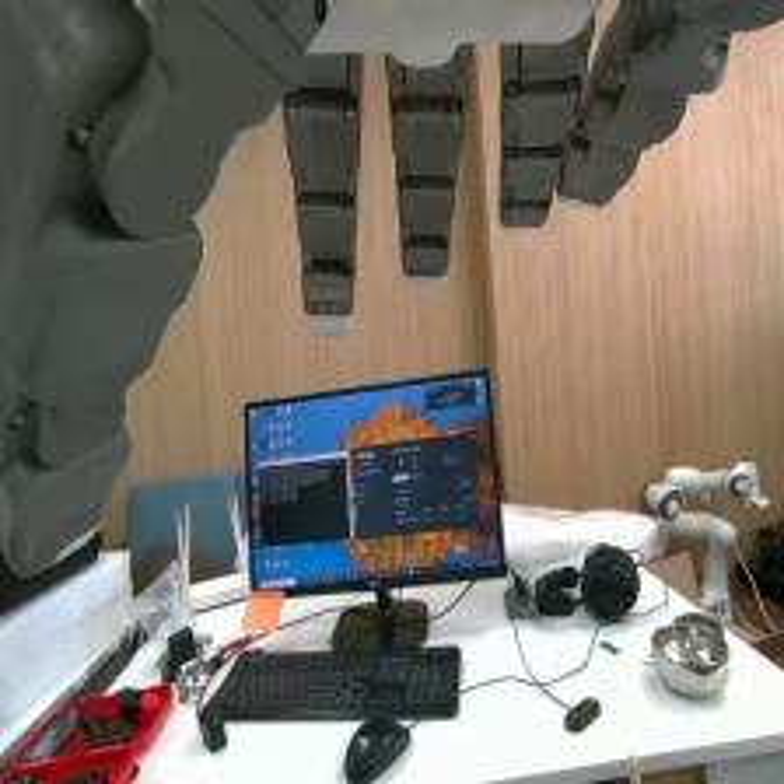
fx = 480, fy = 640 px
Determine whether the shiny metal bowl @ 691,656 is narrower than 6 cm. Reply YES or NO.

NO.

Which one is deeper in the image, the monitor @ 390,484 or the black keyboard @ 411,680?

The monitor.

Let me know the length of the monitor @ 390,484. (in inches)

21.5 in.

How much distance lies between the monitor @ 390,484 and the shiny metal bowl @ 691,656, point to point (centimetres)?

57.4 cm.

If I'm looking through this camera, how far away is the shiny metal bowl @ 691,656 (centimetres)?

73.4 cm.

